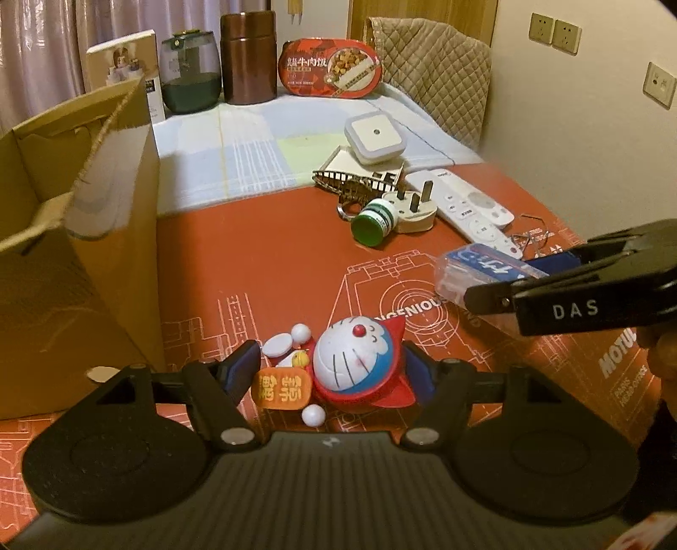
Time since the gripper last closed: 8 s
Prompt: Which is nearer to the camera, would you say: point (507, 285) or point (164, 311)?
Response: Should be point (507, 285).

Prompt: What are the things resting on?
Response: A table with a red printed mat and a pale checked cloth.

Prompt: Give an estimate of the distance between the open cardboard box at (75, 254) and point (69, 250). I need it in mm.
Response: It's about 3 millimetres.

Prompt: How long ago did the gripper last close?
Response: The gripper last closed 8 seconds ago.

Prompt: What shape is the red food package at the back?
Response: It is a wide oval.

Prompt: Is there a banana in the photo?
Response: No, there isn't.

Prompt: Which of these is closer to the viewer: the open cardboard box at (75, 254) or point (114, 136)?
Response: Going with the open cardboard box at (75, 254).

